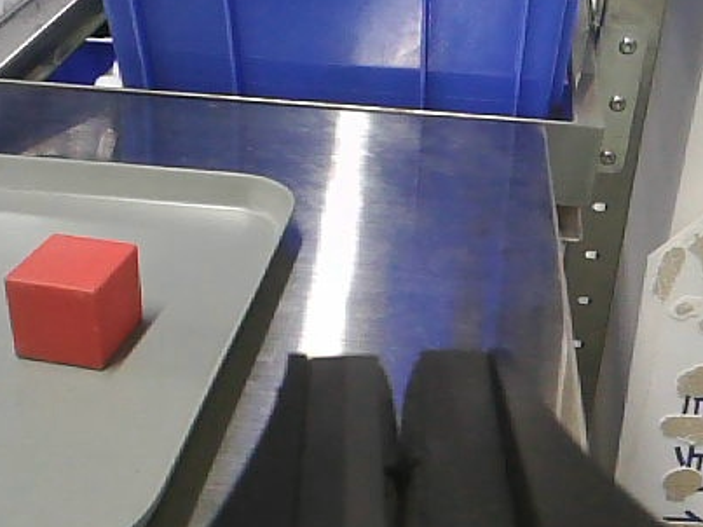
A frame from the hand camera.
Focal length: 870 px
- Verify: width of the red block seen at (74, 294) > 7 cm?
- no
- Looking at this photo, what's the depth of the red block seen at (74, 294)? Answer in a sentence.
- Measured from the camera, the red block seen at (74, 294) is 12 in away.
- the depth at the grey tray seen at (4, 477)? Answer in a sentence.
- The grey tray seen at (4, 477) is at a depth of 12 in.
